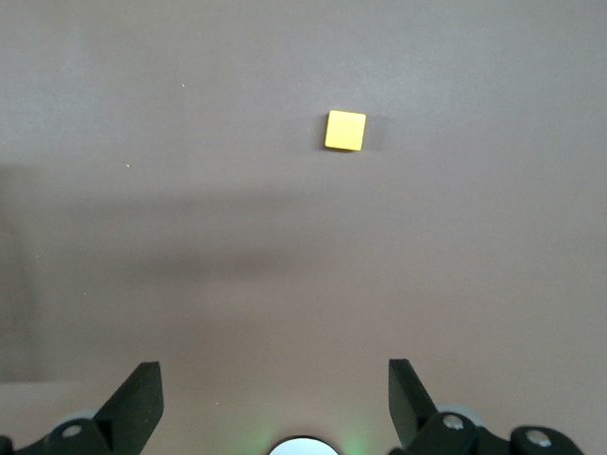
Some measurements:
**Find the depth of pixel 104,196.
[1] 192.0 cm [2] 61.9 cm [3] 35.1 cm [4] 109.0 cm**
2

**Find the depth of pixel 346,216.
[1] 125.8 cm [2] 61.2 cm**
2

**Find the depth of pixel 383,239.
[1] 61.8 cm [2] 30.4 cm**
1

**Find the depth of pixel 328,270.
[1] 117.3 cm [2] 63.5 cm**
2

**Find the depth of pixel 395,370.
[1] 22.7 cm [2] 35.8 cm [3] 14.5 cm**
3

